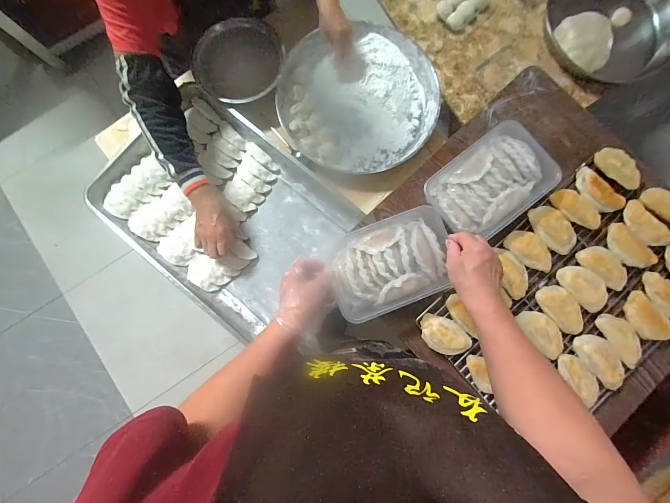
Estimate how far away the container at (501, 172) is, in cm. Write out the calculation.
Endpoints: (443, 220), (540, 144)
True size ≈ 22.8 cm
Size in the image = √((540 - 443)² + (220 - 144)²) = 123 px
Focal length ≈ 290 px
Depth = focal length × true size / size in the image = 290 × 22.8 / 123 = 53.8 cm
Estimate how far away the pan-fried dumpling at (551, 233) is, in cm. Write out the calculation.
Endpoints: (532, 209), (571, 250)
True size ≈ 10.7 cm
Size in the image = √((571 - 532)² + (250 - 209)²) = 57 px
Depth = focal length × true size / size in the image = 290 × 10.7 / 57 = 54.4 cm
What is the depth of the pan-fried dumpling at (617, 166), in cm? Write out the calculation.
Endpoints: (595, 153), (639, 187)
True size ≈ 10.6 cm
Size in the image = √((639 - 595)² + (187 - 153)²) = 56 px
Depth = focal length × true size / size in the image = 290 × 10.6 / 56 = 54.9 cm
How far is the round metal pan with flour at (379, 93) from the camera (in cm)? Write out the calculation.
Endpoints: (274, 101), (442, 101)
True size ≈ 42.1 cm
Size in the image = 442 - 274 = 168 px
Depth = focal length × true size / size in the image = 290 × 42.1 / 168 = 72.7 cm
